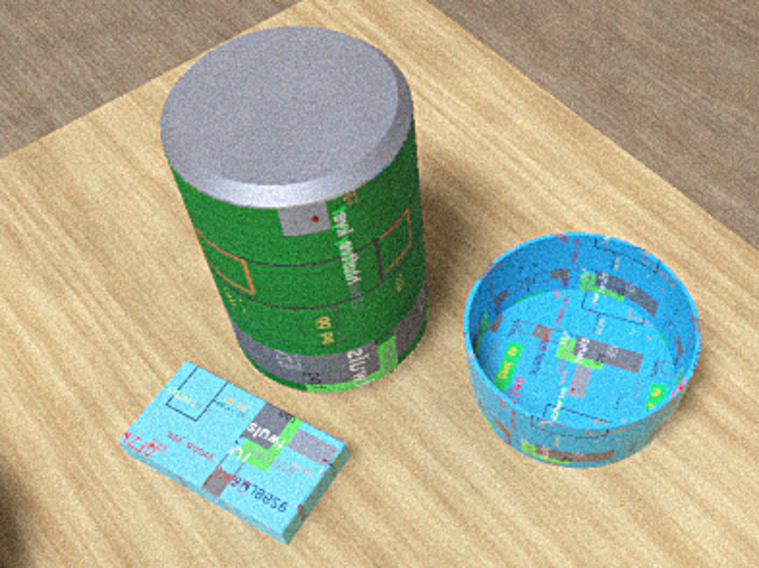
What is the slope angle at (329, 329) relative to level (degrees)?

90

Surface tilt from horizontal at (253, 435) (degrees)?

0

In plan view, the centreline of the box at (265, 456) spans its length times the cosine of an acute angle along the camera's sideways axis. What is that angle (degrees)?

33

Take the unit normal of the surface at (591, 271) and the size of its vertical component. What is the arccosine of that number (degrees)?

85

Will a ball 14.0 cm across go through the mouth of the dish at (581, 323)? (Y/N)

N

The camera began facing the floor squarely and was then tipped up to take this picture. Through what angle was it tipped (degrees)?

37

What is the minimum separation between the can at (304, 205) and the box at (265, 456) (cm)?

1.1

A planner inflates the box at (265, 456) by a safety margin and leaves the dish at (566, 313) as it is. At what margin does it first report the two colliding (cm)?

4.8

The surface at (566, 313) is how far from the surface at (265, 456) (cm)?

12.4

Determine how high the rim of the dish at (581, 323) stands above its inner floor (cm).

3.1

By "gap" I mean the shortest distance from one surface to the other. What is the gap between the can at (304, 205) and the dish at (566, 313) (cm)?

1.8

